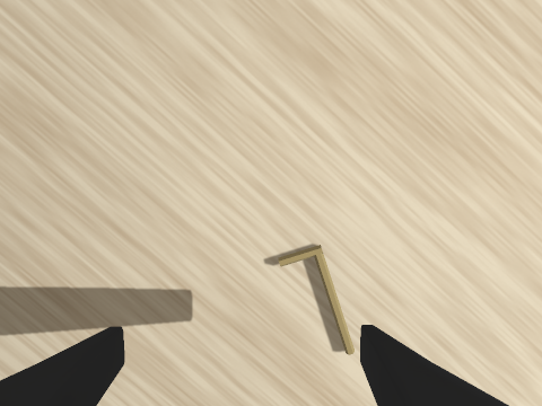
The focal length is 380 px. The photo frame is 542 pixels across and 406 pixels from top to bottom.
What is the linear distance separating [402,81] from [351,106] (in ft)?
0.066

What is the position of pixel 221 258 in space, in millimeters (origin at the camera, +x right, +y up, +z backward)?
(-19, -22, -150)

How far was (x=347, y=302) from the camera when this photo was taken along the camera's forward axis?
0.490 ft

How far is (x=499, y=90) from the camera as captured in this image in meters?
0.136

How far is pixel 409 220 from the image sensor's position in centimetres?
14.4

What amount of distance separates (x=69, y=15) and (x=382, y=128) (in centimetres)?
12.1

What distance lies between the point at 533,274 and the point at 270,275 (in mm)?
100

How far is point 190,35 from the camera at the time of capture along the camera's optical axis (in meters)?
0.139

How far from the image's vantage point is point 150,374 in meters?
0.157

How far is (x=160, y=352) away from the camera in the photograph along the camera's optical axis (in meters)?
0.156

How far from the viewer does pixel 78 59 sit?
0.467 feet

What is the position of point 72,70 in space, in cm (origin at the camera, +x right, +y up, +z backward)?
(-7.3, 4.9, -14.3)

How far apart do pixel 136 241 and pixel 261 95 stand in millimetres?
74

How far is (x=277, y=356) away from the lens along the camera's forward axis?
0.505 ft
